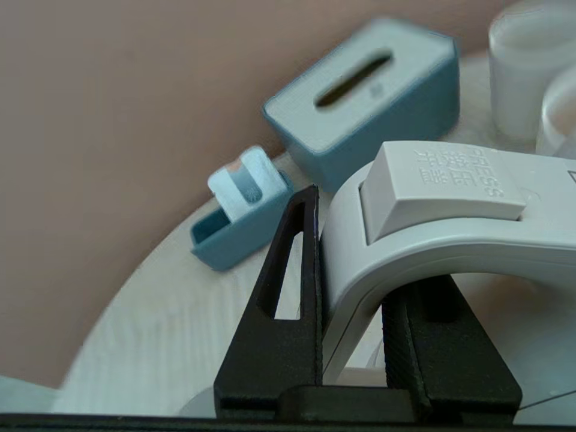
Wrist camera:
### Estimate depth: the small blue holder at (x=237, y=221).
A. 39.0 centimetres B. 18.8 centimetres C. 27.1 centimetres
A. 39.0 centimetres

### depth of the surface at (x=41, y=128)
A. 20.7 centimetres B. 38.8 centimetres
B. 38.8 centimetres

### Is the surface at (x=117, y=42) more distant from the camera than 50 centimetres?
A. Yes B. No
B. No

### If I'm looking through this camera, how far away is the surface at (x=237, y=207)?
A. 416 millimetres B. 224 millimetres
A. 416 millimetres

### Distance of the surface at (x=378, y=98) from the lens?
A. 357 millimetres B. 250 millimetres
A. 357 millimetres

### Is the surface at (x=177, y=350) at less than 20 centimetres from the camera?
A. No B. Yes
A. No

